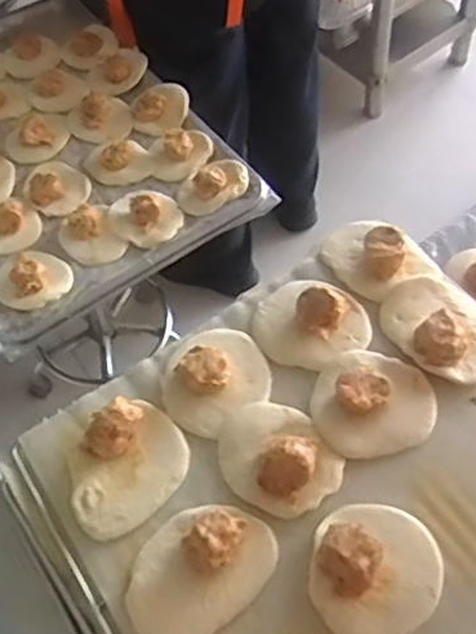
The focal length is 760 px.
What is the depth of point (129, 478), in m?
0.572
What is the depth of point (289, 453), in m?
0.560
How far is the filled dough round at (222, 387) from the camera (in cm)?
62.8
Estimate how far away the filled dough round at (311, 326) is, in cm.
65.1
